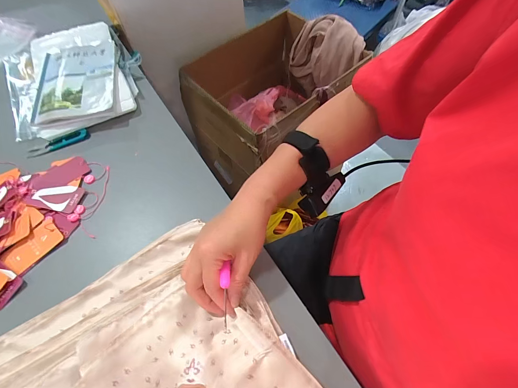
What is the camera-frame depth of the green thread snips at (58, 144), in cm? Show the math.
Opposite edges: (29, 153), (89, 132)
True size across the view: about 11.2 cm
Size in the image = sqrt((89 - 29)^2 + (153 - 132)^2) = 64 px
Focal length: about 270 px
Distance = focal length * true size / size in the image = 270 * 11.2 / 64 = 47.2 cm
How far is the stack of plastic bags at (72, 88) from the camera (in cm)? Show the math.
Opposite edges: (9, 97), (140, 63)
True size across the view: about 27.5 cm
Size in the image = sqrt((140 - 9)^2 + (97 - 63)^2) = 135 px
Distance = focal length * true size / size in the image = 270 * 27.5 / 135 = 55.0 cm
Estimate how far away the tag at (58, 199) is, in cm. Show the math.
Opposite edges: (29, 194), (77, 203)
True size across the view: about 7.7 cm
Size in the image = sqrt((77 - 29)^2 + (203 - 194)^2) = 49 px
Distance = focal length * true size / size in the image = 270 * 7.7 / 49 = 42.4 cm
